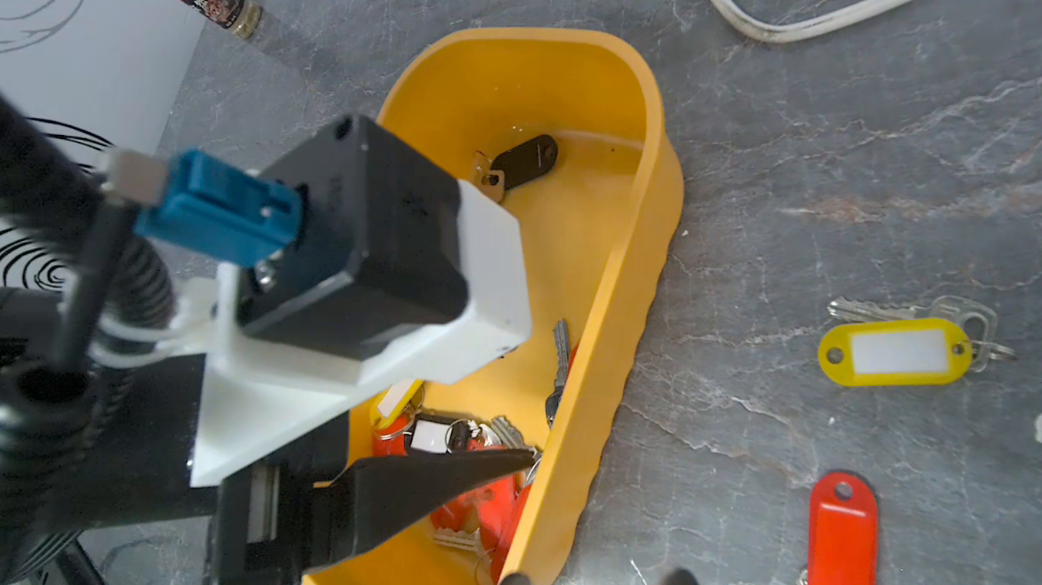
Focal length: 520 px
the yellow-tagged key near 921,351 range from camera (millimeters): 184
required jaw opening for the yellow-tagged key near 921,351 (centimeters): 2
